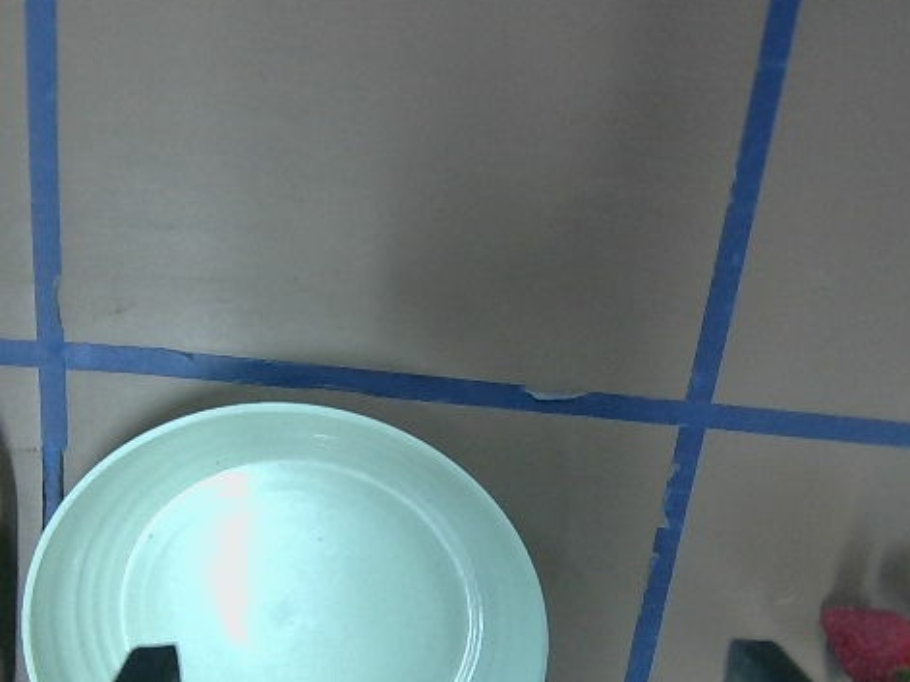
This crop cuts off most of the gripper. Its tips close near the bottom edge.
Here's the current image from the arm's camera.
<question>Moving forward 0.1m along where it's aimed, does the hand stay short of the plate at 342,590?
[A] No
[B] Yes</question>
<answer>B</answer>
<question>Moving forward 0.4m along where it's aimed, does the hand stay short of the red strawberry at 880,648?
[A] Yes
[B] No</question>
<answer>B</answer>
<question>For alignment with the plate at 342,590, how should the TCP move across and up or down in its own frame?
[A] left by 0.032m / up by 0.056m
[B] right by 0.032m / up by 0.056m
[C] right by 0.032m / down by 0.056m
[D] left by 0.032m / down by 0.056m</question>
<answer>D</answer>
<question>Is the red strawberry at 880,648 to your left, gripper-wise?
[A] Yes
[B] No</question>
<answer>B</answer>
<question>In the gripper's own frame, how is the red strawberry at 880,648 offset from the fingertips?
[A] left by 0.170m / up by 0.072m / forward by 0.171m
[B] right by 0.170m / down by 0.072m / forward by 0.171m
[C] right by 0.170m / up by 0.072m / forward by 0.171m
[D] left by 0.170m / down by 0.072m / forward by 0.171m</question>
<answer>B</answer>
